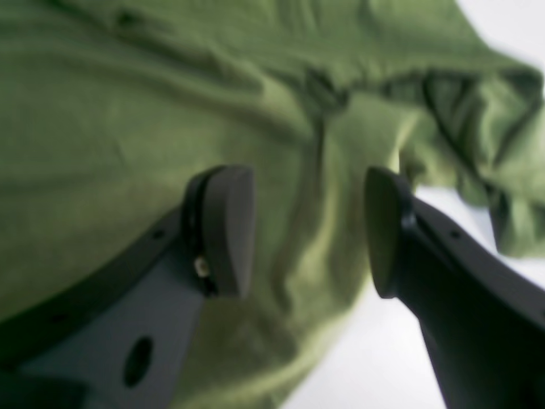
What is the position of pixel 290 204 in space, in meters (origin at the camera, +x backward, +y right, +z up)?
(-0.187, 0.012, 0.000)

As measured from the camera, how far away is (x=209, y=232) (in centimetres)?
8.6

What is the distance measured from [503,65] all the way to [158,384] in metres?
0.249

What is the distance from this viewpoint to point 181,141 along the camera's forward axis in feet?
0.644

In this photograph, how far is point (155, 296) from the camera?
0.245 feet

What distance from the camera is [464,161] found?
0.191m

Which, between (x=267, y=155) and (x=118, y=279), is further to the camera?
(x=267, y=155)

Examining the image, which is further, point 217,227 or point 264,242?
point 264,242

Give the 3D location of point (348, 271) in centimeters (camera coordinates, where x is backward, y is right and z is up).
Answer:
(-17.3, 4.3, -3.8)

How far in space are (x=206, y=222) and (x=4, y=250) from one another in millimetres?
152

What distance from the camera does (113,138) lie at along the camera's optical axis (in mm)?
191

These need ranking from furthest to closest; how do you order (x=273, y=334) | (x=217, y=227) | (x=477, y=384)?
(x=273, y=334) > (x=217, y=227) > (x=477, y=384)

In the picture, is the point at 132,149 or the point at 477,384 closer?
the point at 477,384

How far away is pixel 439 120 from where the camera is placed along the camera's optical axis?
0.654 feet

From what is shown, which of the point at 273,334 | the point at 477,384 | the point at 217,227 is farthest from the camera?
the point at 273,334

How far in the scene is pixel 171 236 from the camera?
0.279 feet

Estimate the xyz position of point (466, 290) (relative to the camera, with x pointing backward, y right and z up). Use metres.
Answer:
(-0.061, 0.041, -0.018)

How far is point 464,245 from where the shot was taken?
2.70 inches

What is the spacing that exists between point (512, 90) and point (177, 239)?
0.754 ft

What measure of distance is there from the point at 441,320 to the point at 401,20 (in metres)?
0.209

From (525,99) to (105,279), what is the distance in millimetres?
253

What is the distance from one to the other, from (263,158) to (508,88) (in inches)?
6.69

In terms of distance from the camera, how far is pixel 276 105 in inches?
7.55
